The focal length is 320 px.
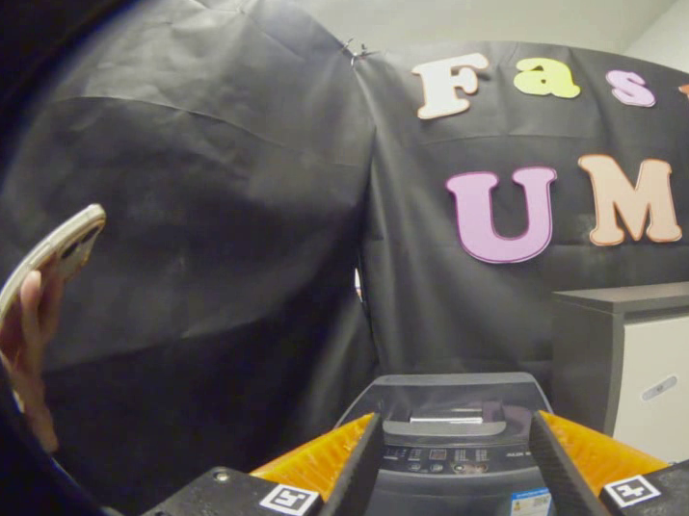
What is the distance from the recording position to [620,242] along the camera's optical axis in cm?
51.4

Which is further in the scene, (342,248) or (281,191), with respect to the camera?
(342,248)

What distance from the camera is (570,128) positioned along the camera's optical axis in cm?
57.0

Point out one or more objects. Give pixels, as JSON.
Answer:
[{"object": "pale phone", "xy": [52, 260]}]

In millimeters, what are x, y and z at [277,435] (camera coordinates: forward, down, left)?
(459, 332, 146)

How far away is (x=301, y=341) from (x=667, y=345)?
1.855ft

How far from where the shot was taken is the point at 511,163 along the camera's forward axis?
0.637 metres

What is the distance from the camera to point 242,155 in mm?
422

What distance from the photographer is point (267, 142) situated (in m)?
0.465

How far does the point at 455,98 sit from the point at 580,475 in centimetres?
85.6

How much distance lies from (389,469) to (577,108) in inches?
38.17

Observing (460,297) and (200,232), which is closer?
(200,232)

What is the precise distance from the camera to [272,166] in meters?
0.475

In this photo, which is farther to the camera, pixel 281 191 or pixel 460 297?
pixel 460 297

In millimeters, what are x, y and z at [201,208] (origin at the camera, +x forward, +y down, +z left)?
(367, -73, 186)

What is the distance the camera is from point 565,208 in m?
0.579

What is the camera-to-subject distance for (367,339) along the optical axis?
2.389 feet

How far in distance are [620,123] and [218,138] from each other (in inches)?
34.48
